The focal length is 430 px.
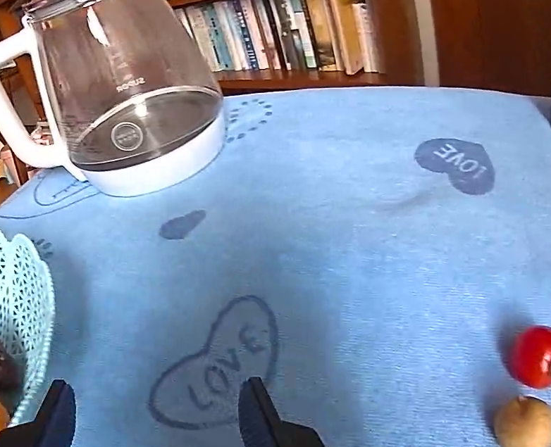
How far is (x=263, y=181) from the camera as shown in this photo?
33.2cm

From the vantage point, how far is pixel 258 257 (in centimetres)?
26.3

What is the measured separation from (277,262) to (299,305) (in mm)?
36

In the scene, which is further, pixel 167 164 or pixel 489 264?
pixel 167 164

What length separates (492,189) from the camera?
28.3 centimetres

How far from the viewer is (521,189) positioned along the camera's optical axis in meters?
0.278

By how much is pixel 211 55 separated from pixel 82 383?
117.2 centimetres

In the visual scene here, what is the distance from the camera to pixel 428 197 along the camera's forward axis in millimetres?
287

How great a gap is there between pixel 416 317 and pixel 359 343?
0.034 m

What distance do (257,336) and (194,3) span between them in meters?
1.145

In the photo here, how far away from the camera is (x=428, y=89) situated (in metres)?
0.422

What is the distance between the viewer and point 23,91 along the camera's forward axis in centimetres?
186.2

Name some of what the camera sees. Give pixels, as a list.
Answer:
- red fruit (537, 355)

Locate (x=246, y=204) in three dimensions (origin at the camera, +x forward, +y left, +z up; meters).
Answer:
(0.309, 0.020, 0.013)

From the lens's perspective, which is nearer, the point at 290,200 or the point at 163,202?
the point at 290,200

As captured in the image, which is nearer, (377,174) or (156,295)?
(156,295)

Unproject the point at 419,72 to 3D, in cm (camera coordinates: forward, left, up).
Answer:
(106.1, -39.8, 39.6)

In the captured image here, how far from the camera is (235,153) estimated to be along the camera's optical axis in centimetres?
37.7
